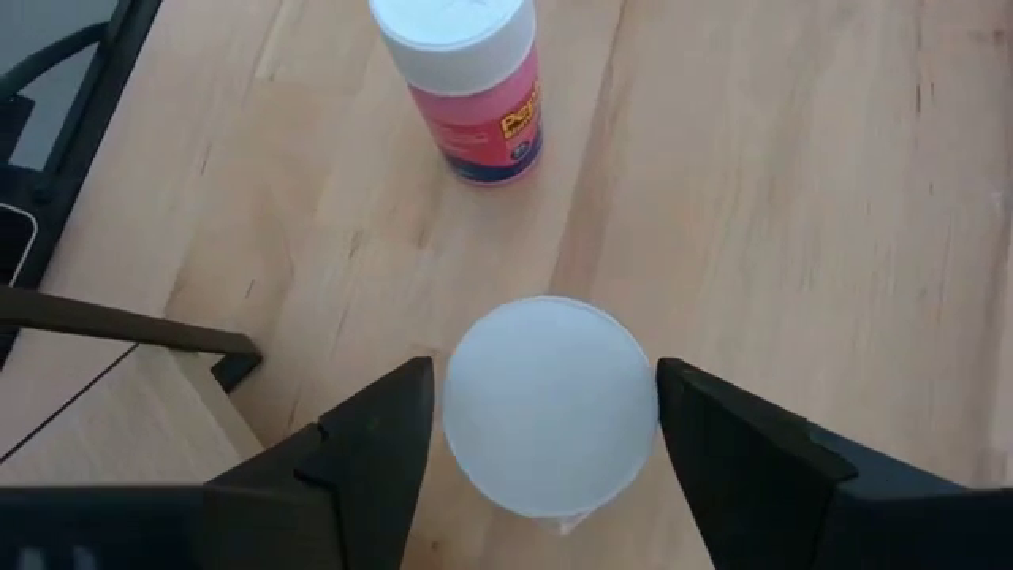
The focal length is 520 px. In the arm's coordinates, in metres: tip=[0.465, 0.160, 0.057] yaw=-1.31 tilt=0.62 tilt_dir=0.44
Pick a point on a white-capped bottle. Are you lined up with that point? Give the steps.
White-capped bottle: pixel (551, 402)
Going straight down, the gripper lands at: (552, 376)
Gap right in the picture ≈ 0.001 m
Gap up in the picture ≈ -0.005 m
Picture right, in the arm's axes = (cos(yaw), sin(yaw)) = (cos(-1.31), sin(-1.31)) = (0.258, -0.966)
Picture up, in the arm's axes = (-sin(yaw), cos(yaw)) = (0.966, 0.258)
Move = gap right × picture right + gap up × picture up = 0.001 × (0.258, -0.966) + (-0.005) × (0.966, 0.258) = (-0.005, -0.002) m
New position = tip + move = (0.465, 0.160) + (-0.005, -0.002) = (0.460, 0.158) m
Length of the move = √((-0.005)² + (-0.002)²) = 0.005 m
Lined up (within 0.02 m)? 0.005 < 0.02, so yes
